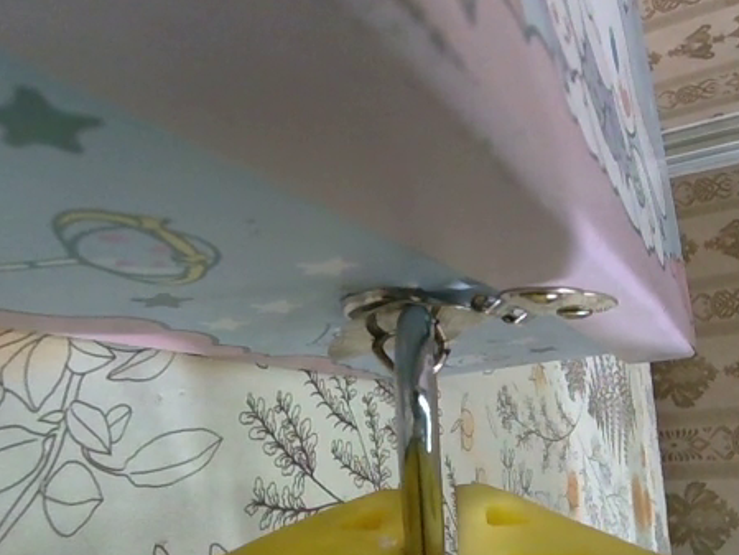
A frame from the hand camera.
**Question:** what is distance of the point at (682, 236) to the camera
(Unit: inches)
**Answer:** The distance between the lens and the point at (682, 236) is 27.1 in.

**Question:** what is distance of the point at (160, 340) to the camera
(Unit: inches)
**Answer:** The distance between the lens and the point at (160, 340) is 4.0 in.

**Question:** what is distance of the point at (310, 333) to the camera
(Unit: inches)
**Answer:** The distance between the lens and the point at (310, 333) is 4.0 in.

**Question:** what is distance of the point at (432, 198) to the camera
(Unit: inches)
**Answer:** The distance between the lens and the point at (432, 198) is 2.1 in.

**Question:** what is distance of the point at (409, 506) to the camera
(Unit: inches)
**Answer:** The distance between the lens and the point at (409, 506) is 2.9 in.

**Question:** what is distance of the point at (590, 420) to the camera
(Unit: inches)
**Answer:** The distance between the lens and the point at (590, 420) is 14.1 in.

